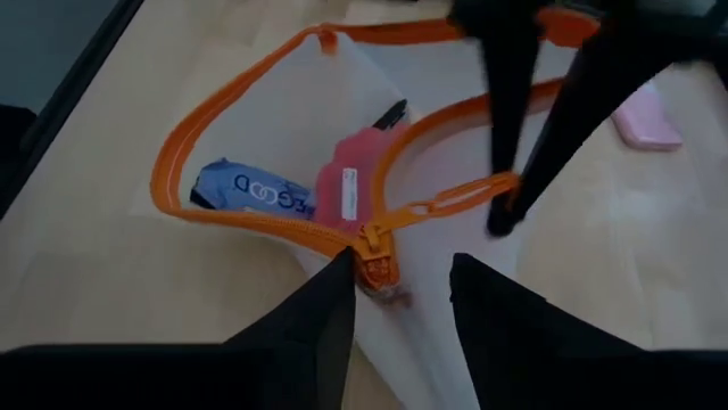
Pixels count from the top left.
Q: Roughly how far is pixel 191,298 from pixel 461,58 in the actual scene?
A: 0.363 m
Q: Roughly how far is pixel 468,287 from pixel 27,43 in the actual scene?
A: 0.438 m
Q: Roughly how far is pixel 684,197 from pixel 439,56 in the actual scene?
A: 0.301 m
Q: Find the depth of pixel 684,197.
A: 0.386 m
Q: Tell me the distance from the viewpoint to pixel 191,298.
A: 0.254 m
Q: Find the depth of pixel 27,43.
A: 0.327 m
